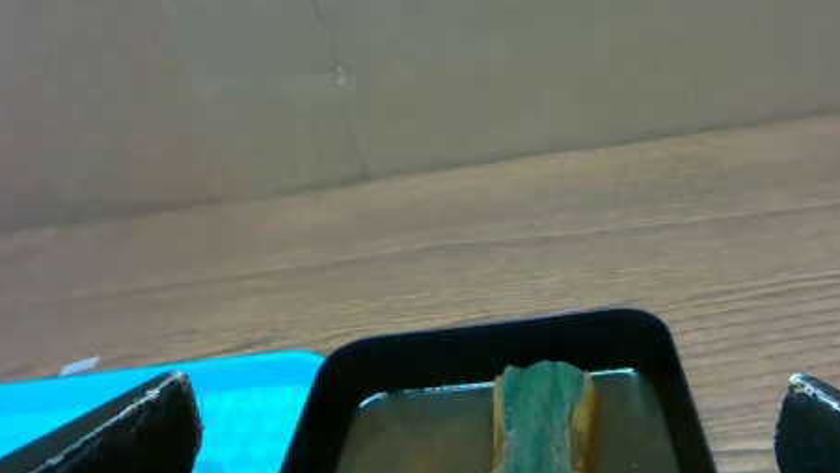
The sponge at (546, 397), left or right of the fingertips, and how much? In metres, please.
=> Something like 0.029 m to the right.
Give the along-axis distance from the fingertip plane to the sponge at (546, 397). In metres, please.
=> About 0.152 m along the axis.
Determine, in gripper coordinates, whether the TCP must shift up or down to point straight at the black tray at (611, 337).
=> Go down.
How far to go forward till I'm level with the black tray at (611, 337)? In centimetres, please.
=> Approx. 19.2 cm.
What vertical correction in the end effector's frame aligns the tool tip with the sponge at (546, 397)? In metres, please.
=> Go 0.145 m down.
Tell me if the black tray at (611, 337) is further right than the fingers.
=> yep
